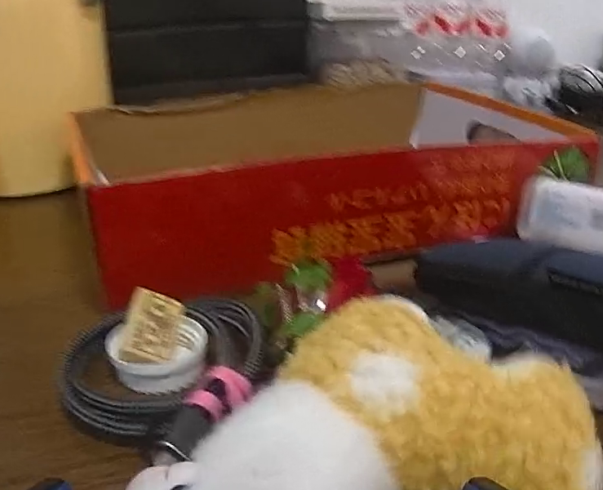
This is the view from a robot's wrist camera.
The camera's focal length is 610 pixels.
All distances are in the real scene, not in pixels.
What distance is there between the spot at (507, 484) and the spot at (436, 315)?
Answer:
Approx. 5.2in.
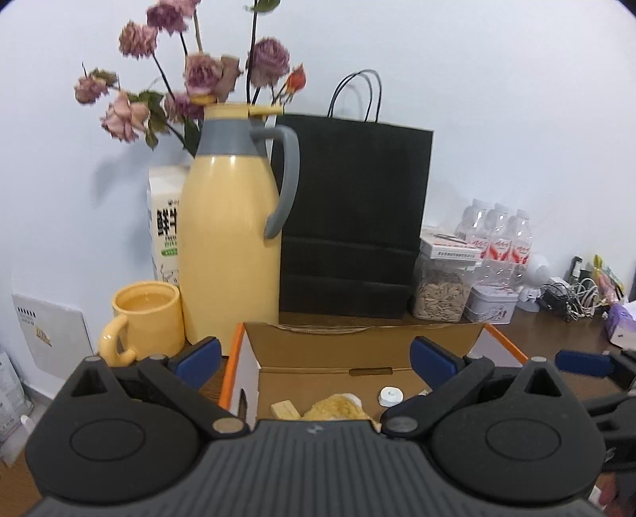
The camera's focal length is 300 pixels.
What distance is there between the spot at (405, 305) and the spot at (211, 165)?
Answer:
Approx. 15.1in.
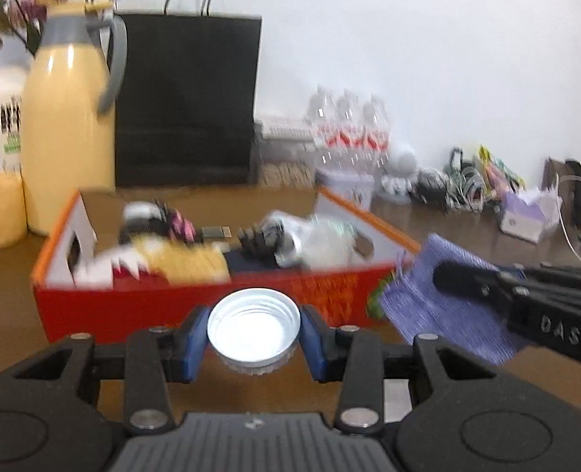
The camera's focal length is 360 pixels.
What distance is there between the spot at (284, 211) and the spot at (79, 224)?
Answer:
Approx. 10.7in.
